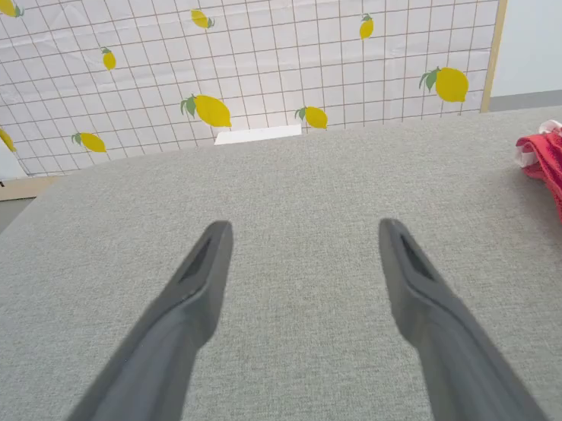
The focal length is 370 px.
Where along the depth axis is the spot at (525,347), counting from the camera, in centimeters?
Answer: 19.4 centimeters
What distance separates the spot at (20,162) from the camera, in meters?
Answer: 1.060 meters
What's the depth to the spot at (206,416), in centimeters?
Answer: 19.8 centimeters
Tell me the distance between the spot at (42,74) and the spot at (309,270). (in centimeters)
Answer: 94.5 centimeters
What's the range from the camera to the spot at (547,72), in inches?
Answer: 41.2 inches
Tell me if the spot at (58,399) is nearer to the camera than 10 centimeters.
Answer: No
